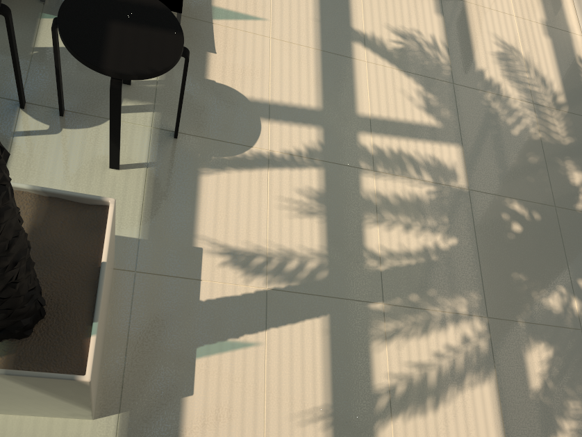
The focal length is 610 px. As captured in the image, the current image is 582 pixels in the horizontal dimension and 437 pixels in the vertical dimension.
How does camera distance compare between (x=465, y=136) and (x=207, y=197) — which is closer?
(x=207, y=197)

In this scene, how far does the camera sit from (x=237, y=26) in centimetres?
518

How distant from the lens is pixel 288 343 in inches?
147

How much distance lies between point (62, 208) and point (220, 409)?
4.51 ft

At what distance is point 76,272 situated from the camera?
298 cm

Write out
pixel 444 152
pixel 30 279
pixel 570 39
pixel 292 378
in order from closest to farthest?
pixel 30 279
pixel 292 378
pixel 444 152
pixel 570 39

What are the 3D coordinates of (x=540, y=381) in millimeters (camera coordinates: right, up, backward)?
(1772, -1132, -4101)

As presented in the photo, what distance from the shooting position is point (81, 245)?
3064 millimetres

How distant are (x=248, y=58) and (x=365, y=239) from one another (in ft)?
5.66

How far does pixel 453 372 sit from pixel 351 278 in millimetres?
947

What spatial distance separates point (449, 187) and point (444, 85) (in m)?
1.10

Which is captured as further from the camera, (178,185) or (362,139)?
(362,139)

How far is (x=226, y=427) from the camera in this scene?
10.9 ft

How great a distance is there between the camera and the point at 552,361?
13.9 feet

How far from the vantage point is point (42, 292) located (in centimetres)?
288

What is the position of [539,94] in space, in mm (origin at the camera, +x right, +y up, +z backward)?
(2311, 1132, -5862)

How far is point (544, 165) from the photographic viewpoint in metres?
5.35

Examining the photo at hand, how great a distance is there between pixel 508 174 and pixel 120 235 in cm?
319

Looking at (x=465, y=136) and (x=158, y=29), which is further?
(x=465, y=136)

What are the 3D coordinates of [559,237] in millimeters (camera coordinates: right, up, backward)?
(2190, -153, -4928)

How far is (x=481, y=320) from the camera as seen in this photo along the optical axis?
425cm

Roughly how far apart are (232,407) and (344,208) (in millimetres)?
1731

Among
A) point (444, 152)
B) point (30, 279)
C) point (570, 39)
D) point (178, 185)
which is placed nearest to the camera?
point (30, 279)
